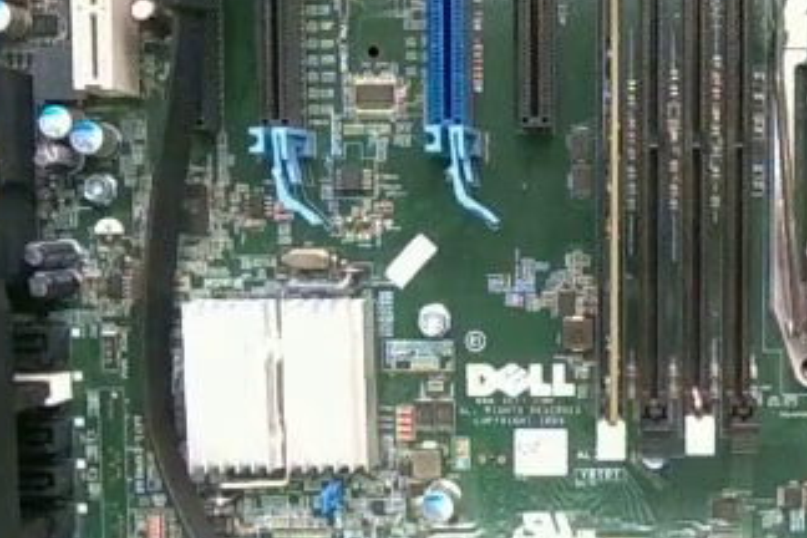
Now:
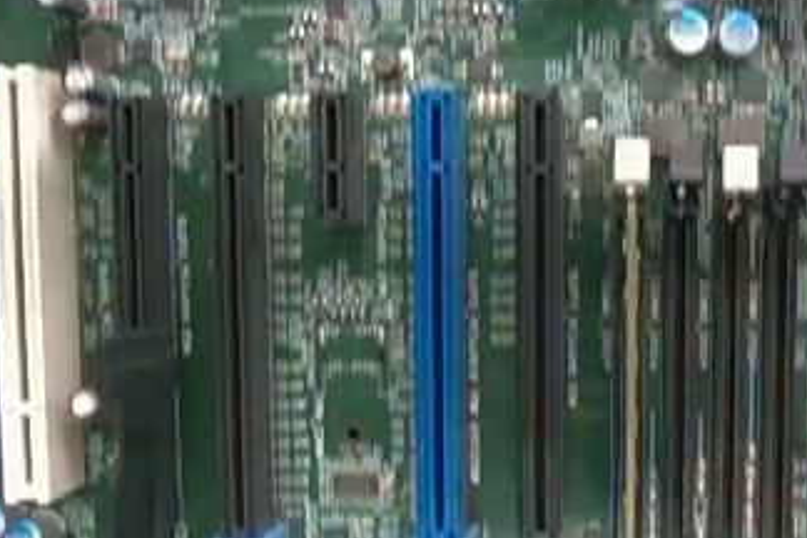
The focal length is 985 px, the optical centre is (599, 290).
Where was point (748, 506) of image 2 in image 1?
[714, 108]
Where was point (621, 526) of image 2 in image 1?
[606, 131]
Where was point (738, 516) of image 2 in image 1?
[706, 117]
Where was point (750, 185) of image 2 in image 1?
out of view
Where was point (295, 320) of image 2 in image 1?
out of view
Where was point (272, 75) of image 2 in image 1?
out of view
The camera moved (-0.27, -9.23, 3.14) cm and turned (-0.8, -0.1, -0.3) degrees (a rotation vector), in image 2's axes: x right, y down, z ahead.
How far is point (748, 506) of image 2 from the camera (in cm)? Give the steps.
Match in image 1: (714, 108)
Lens distortion: small
Without the rotation = (714, 108) rotated by (0.8, 0.1, 0.3) degrees = (717, 94)
Parallax in y = 94 − 506 = -412 px
Pixels from centre = 94 − 290 = -196 px
Depth = (focal length × move down − pixels from centre × move ahead) ÷ parallax = (985 × (-9.23) − (-196) × 3.14) ÷ (-412) = (-9091.55 − (-615.44)) ÷ (-412) = -8476.11 ÷ (-412) = 20.6 cm
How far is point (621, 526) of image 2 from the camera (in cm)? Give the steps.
Match in image 1: (606, 131)
Lens distortion: small
Without the rotation = (606, 131) rotated by (0.8, 0.1, 0.3) degrees = (609, 117)
Parallax in y = 117 − 526 = -409 px
Pixels from centre = 117 − 290 = -173 px
Depth = (focal length × move down − pixels from centre × move ahead) ÷ parallax = (985 × (-9.23) − (-173) × 3.14) ÷ (-409) = (-9091.55 − (-543.22)) ÷ (-409) = -8548.33 ÷ (-409) = 20.9 cm
